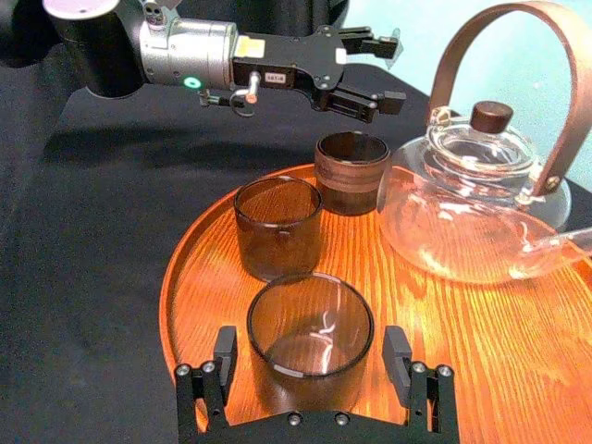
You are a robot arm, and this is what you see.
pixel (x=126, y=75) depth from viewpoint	316 mm.
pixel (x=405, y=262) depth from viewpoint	302 mm.
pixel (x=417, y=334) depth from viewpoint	246 mm.
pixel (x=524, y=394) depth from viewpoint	213 mm.
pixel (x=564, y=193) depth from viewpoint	260 mm.
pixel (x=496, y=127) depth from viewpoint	252 mm.
